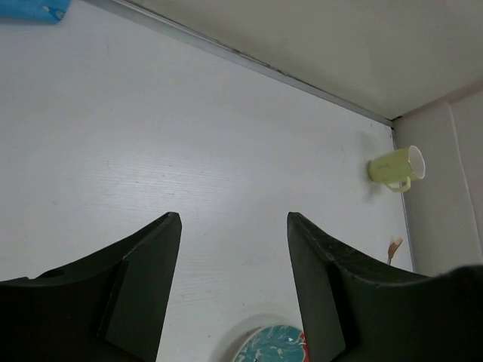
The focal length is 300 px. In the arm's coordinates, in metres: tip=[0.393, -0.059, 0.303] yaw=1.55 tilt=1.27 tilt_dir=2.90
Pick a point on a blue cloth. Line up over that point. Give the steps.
Blue cloth: at (35, 13)
Going straight down, the gripper lands at: (109, 255)
Gap right in the image ≈ -0.130 m
Gap up in the image ≈ 0.288 m
Image right, in the arm's axes = (cos(yaw), sin(yaw)) = (cos(1.55), sin(1.55)) = (0.021, 1.000)
Image up, in the arm's axes = (-sin(yaw), cos(yaw)) = (-1.000, 0.021)
Move = gap right · image right + gap up · image up = -0.130 · (0.021, 1.000) + 0.288 · (-1.000, 0.021) = (-0.291, -0.124) m
New position = tip + move = (0.393, -0.059) + (-0.291, -0.124) = (0.102, -0.183) m
Length of the move = √((-0.291)² + (-0.124)²) = 0.316 m
Lined up to begin with (within 0.02 m)? 0.316 ≥ 0.02, so no
